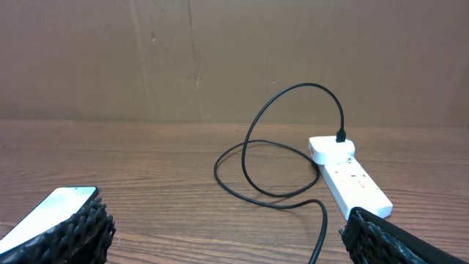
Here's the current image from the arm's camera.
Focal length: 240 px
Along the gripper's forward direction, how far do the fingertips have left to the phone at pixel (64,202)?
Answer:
Roughly 215 mm.
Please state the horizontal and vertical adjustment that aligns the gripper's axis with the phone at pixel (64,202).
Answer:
265 mm to the left, then 183 mm down.
